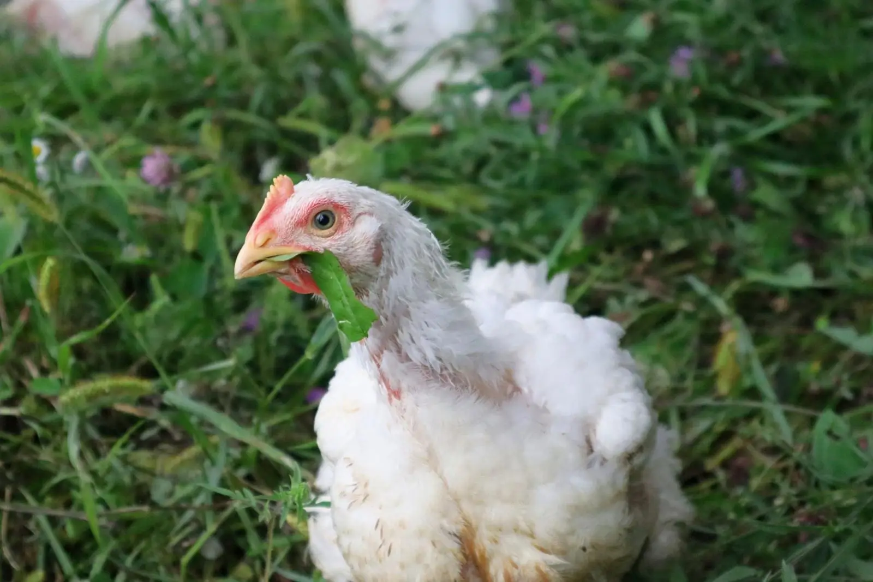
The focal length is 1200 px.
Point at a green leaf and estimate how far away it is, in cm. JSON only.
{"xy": [228, 427], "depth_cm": 51.3}
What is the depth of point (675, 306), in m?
0.64
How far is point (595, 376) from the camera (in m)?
0.45
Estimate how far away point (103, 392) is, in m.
0.50
